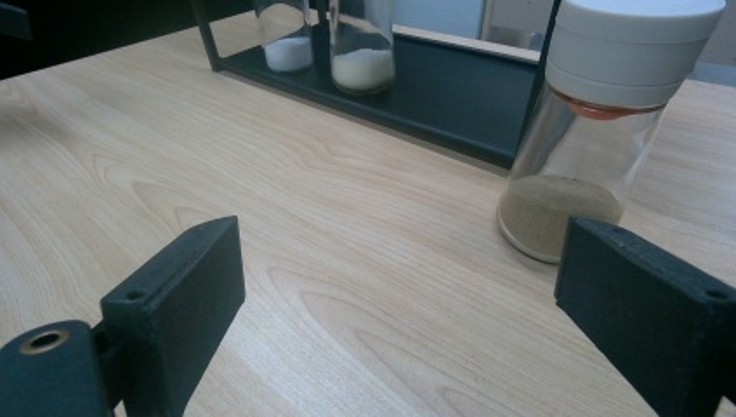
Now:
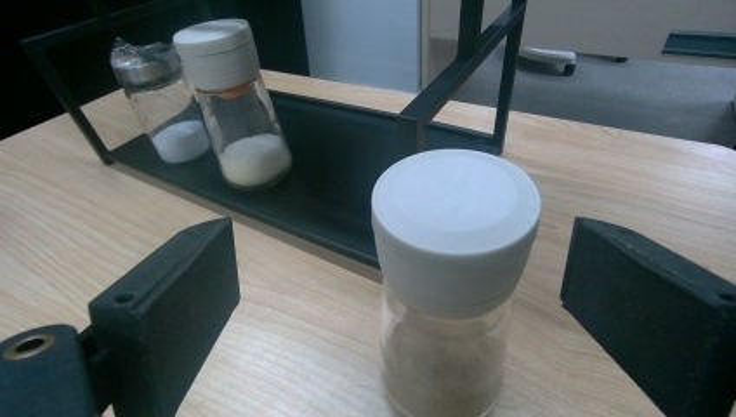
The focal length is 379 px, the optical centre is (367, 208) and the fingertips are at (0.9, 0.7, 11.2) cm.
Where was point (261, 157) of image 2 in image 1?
[373, 62]
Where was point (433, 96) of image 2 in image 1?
out of view
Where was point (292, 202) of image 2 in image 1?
[397, 106]
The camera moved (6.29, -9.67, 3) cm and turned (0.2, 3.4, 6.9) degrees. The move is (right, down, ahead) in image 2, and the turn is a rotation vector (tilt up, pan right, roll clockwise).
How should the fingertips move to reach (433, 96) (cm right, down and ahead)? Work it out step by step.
Match in image 1: out of view, so can't triangulate
Depth ≈ 18.1 cm
Right of the camera = (x − centre x) × depth ÷ focal length = (433 − 367) × 18.1 ÷ 379 = 3.2 cm
Down from the camera = (y − centre y) × depth ÷ focal length = (96 − 208) × 18.1 ÷ 379 = -5.3 cm
From the fingertips = (right, down, depth) − fingertips = (3.2, -5.3, 18.1) − (0.9, 0.7, 11.2) = (2.3, -6.0, 6.9) cm
If I closed now, would that point be between the fingertips? no
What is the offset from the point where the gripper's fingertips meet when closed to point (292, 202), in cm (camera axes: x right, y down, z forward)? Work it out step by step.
Match in image 1: (397, 106)
Lens distortion: small
Without the rotation = (397, 106) rotated by (-0.2, -3.4, -6.9) degrees = (362, 106)
Disparity in y = 106 − 202 = -96 px
Pixels from centre = 106 − 208 = -102 px
Depth = (focal length × move down − pixels from centre × move ahead) ÷ disparity = (379 × (-9.67) − (-102) × 3) ÷ (-96) = (-3664.93 − (-306)) ÷ (-96) = -3358.93 ÷ (-96) = 35.0 cm
Right of the camera = (x − centre x) × depth ÷ focal length = (292 − 367) × 35.0 ÷ 379 = -6.9 cm
Down from the camera = (y − centre y) × depth ÷ focal length = (202 − 208) × 35.0 ÷ 379 = -0.6 cm
From the fingertips = (right, down, depth) − fingertips = (-6.9, -0.6, 35.0) − (0.9, 0.7, 11.2) = (-7.8, -1.3, 23.8) cm
If I closed now, would that point be between the fingertips? no
